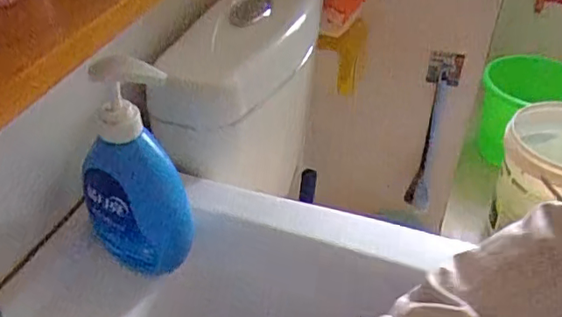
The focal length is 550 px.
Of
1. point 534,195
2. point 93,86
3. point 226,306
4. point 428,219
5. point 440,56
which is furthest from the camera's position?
point 428,219

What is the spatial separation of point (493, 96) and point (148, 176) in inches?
59.04

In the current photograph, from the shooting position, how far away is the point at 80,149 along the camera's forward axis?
0.475 metres

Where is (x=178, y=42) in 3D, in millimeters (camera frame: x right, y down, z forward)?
(-152, -171, 817)

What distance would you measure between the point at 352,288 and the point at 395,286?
1.82 inches

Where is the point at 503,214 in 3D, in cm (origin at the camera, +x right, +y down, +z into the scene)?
(63.4, 15.8, 157.4)

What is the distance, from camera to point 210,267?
623 mm

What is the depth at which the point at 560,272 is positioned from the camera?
319 mm

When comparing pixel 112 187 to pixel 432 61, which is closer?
pixel 112 187

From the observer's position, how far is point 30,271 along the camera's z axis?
59.2 cm

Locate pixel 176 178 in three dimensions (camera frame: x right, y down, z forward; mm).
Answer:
(-91, 17, 481)

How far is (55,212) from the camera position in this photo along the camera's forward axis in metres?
0.506

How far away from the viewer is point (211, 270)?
0.625 m

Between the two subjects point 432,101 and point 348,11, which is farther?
point 432,101

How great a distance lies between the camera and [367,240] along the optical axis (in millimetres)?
579

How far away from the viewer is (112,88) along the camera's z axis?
0.433 m

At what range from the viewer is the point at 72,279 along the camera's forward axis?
0.607m

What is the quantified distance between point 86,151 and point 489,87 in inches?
57.71

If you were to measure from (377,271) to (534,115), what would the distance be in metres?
1.163

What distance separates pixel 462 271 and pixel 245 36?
506 mm

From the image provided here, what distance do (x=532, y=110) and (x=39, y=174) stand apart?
4.501 ft

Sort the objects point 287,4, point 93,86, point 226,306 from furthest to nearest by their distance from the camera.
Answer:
1. point 287,4
2. point 226,306
3. point 93,86

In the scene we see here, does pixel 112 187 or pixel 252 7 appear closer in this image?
pixel 112 187
